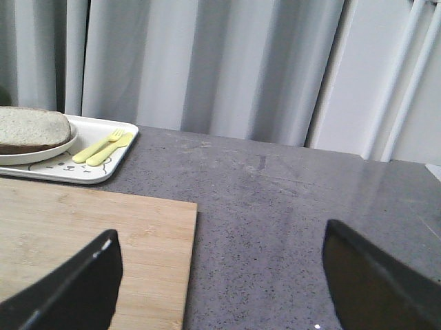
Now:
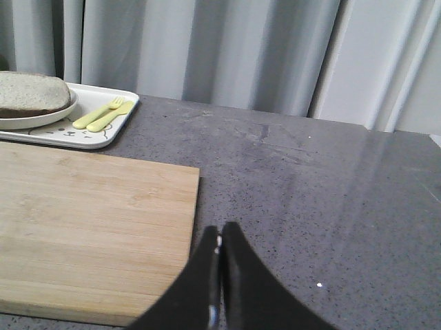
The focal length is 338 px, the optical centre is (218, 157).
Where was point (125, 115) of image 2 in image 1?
[124, 147]
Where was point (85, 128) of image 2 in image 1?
[85, 162]
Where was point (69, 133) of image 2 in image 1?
[68, 168]
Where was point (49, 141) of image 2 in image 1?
[48, 177]
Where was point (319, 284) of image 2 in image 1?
[317, 326]
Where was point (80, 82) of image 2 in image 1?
[80, 113]
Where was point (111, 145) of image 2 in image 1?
[110, 179]
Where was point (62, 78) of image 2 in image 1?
[63, 110]
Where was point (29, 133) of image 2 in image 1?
[29, 168]
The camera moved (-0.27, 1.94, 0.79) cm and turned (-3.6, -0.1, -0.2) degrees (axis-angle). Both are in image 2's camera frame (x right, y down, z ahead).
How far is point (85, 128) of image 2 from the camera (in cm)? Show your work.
Same point in image 1: (85, 162)
Lens distortion: small
Without the rotation = (85, 162) rotated by (3.6, 0.1, 0.2) degrees = (86, 140)
Shift in y = 140 - 128 = 12 px
Pixels from centre = 140 - 157 = -17 px
Depth = (focal length * move down - pixels from centre * move ahead) / shift = (338 * 1.94 - (-17) * 0.79) / 12 = (655.72 - (-13.43)) / 12 = 669.15 / 12 = 55.8 cm
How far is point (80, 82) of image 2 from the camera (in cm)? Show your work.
Same point in image 1: (80, 113)
Lens distortion: small
Without the rotation = (80, 113) rotated by (3.6, 0.1, 0.2) degrees = (79, 91)
Shift in y = 91 - 82 = 9 px, too small to triangulate
Estimated depth ~ 77.6 cm
